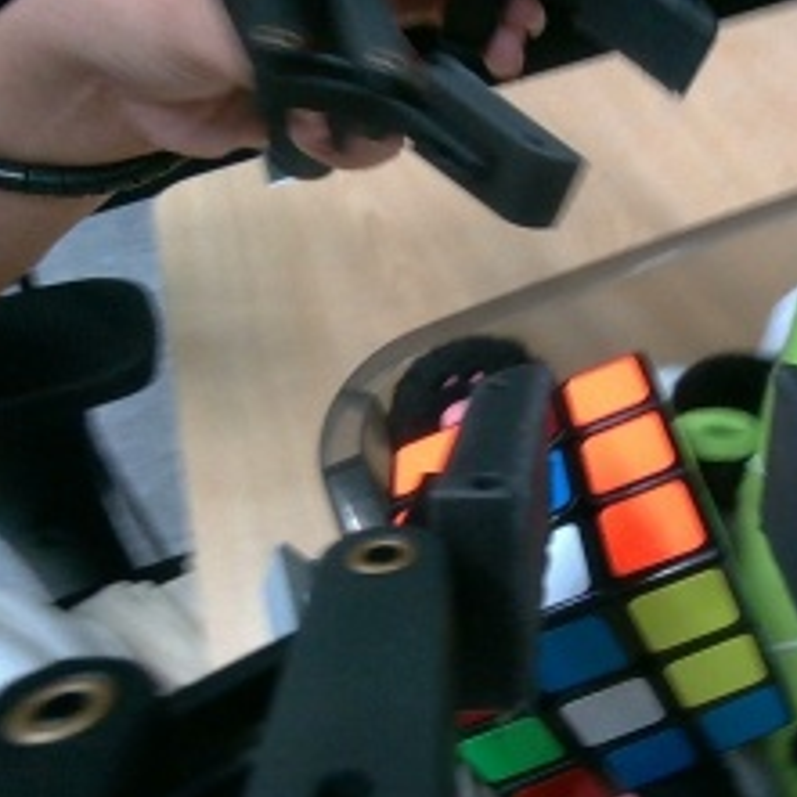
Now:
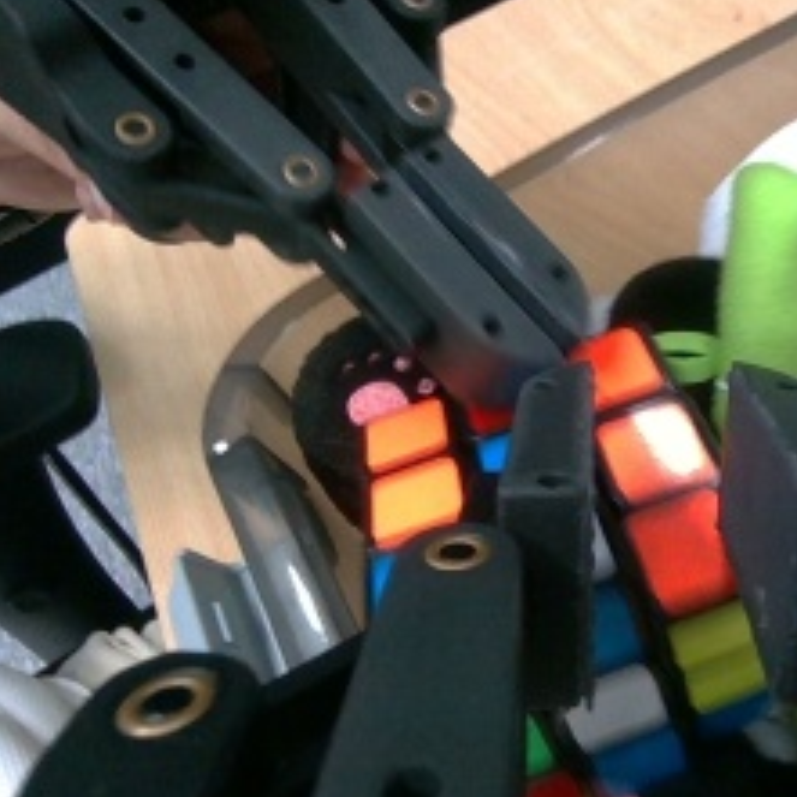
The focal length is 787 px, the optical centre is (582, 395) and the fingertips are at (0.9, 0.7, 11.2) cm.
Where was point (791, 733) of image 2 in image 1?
[764, 772]
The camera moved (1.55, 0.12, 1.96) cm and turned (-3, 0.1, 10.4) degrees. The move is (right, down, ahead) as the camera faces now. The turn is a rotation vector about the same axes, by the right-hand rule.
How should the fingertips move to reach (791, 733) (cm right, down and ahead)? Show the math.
In image 1: (764, 772)
Lens distortion: small
Corrected for the turn = (764, 772) rotated by (3, -0.1, -10.4) degrees = (818, 685)
Shift in y = 685 - 733 = -48 px
Pixels from centre = 685 - 395 = 290 px
Depth = (focal length · move down - pixels from centre · move ahead) / shift = (787 · 0.12 - 290 · 1.96) / (-48) = (94.44 - 568.4) / (-48) = -473.96 / (-48) = 9.9 cm
Right of the camera = (x - centre x) · depth / focal length = (791 - 582) · 9.9 / 787 = 2.6 cm
Down from the camera = (y - centre y) · depth / focal length = (733 - 395) · 9.9 / 787 = 4.3 cm
Offset = (right, down, depth) - fingertips = (2.6, 4.3, 9.9) - (0.9, 0.7, 11.2) = (1.7, 3.6, -1.3) cm
Between the fingers? no
